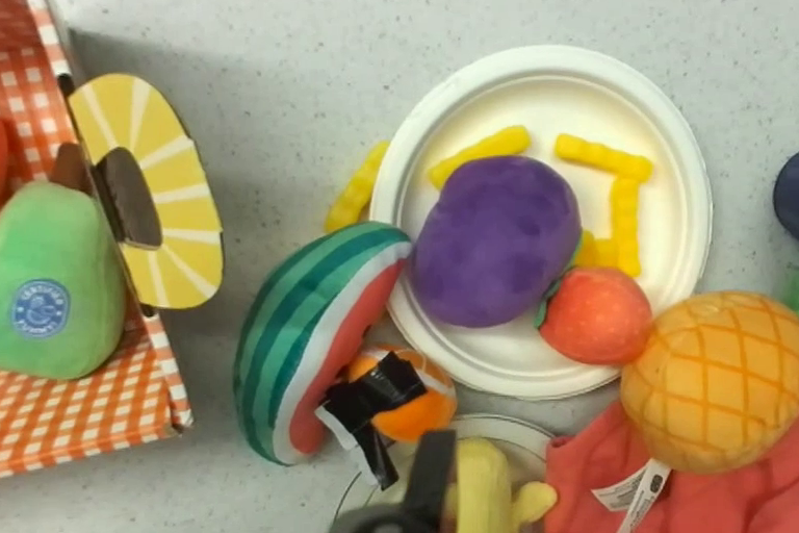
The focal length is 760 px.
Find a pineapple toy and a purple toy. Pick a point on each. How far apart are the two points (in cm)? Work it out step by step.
Pineapple toy: pixel (740, 353), depth ≈ 35.0 cm
Purple toy: pixel (499, 236), depth ≈ 32.6 cm
Difference in the image plane ≈ 12.0 cm
Depth difference = 35.0 − 32.6 = 2.4 cm
Distance = √(difference in the image plane² + depth difference²) = √(12.0² + 2.4²) = 12.2 cm
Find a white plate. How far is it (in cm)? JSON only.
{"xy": [550, 87], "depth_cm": 36.4}
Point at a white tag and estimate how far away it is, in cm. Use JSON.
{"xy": [656, 471], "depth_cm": 38.5}
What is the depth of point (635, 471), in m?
0.410
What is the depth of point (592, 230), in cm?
39.4
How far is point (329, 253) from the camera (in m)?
0.325
